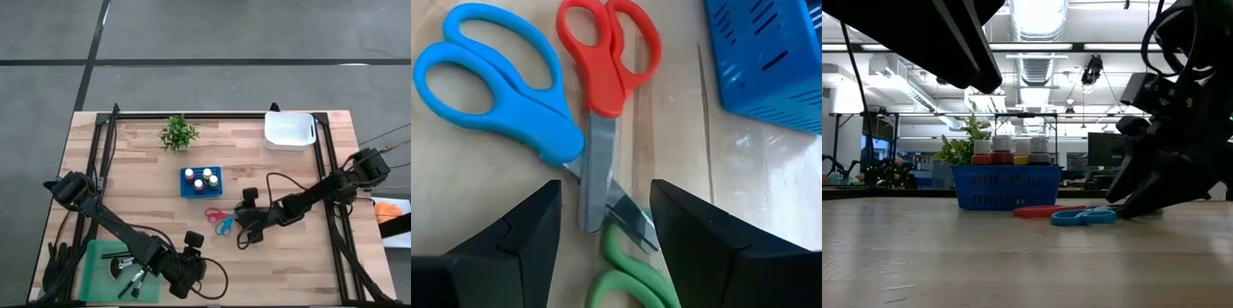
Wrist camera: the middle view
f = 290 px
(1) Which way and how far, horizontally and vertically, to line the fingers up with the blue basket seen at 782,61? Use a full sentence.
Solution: Lining up the fingers on the blue basket seen at 782,61 means moving them 2.9 in right and 1.8 in up.
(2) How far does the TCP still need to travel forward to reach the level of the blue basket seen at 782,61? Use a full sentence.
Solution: The approach depth from the fingertips to the blue basket seen at 782,61 is about 1.2 in.
